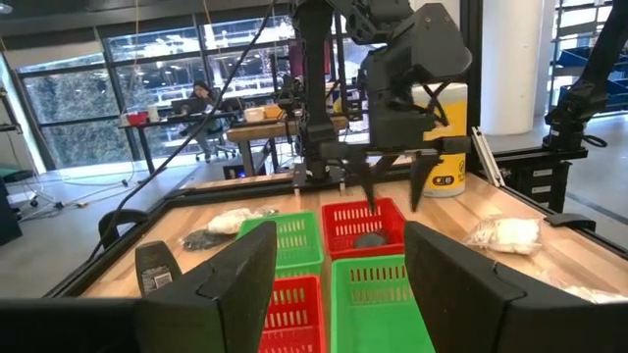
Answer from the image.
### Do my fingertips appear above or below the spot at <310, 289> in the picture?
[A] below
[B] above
B

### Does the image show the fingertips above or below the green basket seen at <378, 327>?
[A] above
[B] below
A

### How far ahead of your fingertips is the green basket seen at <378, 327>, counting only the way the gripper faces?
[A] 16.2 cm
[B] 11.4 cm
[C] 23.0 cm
A

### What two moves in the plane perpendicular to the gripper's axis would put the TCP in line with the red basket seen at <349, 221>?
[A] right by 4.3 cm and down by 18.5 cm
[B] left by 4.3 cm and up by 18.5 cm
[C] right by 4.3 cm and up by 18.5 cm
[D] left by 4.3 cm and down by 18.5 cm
A

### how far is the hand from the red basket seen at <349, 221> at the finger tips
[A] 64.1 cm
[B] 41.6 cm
B

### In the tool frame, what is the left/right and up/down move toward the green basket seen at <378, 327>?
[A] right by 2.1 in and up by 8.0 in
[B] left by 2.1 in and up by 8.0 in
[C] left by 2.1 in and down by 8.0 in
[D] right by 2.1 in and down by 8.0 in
D

